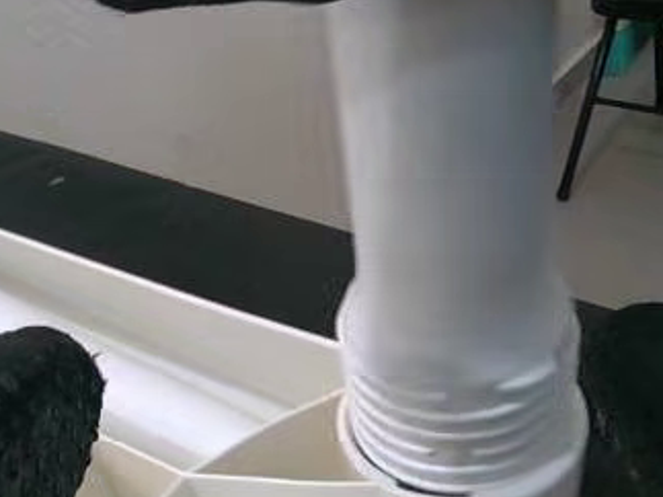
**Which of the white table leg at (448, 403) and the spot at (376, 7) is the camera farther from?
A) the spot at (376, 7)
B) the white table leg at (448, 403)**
B

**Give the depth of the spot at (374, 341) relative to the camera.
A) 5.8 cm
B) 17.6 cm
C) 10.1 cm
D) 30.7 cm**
B

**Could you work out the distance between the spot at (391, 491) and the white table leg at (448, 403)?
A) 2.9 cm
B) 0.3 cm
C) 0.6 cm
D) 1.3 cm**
A

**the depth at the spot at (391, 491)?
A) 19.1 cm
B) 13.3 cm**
A

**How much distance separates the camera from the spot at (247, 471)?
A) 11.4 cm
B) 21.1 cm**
B

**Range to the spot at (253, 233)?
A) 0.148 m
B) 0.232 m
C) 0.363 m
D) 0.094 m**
C

